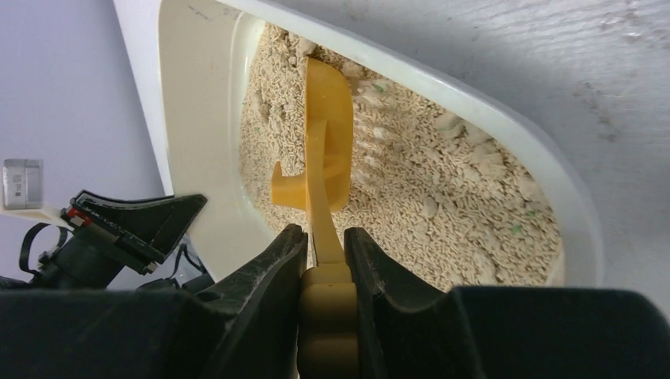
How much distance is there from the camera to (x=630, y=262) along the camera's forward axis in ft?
0.504

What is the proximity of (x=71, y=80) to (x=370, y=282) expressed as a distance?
77.5 centimetres

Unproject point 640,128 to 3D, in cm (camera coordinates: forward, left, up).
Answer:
(13.8, -12.6, 2.5)

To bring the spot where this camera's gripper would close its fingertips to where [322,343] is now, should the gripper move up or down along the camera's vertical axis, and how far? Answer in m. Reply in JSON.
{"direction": "down", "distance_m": 0.022}

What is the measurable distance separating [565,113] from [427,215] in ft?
0.312

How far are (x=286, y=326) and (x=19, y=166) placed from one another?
1.054 ft

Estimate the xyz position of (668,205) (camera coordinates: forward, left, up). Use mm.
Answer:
(139, -137, -7)

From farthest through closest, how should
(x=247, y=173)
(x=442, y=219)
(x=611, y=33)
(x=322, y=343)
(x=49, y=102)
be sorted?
(x=49, y=102) > (x=247, y=173) > (x=442, y=219) > (x=611, y=33) > (x=322, y=343)

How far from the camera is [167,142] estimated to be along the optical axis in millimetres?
361

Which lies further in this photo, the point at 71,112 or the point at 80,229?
the point at 71,112

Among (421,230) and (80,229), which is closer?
(421,230)

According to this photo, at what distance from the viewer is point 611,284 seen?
16.2 cm

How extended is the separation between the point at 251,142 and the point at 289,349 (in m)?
0.302

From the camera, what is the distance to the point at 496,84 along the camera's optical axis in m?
0.174

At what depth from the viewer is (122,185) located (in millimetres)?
717

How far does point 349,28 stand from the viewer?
0.757 feet

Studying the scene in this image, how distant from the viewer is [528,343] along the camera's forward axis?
0.100 feet

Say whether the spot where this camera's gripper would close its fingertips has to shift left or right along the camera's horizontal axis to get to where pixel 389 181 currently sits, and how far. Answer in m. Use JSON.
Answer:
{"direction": "right", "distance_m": 0.042}

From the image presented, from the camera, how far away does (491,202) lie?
18.9 cm

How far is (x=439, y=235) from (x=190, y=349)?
0.199 meters

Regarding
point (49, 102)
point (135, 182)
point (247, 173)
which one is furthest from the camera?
point (135, 182)

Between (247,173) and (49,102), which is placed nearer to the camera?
(247,173)

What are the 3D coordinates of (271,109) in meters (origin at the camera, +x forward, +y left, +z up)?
(0.323, 0.057, 0.075)

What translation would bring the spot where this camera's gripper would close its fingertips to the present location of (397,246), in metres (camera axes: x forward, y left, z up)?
(0.099, -0.050, -0.023)

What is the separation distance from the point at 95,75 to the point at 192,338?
79.7 cm

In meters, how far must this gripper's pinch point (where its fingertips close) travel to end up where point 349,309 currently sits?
0.060

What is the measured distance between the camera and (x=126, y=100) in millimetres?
698
